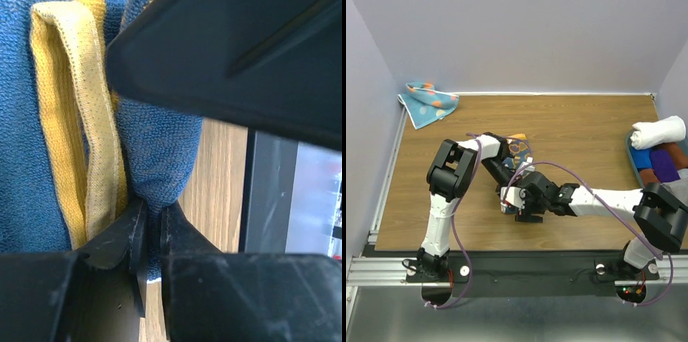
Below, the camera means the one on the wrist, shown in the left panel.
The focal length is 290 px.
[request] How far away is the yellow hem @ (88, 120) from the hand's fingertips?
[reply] About 6.2 cm from the yellow hem @ (88, 120).
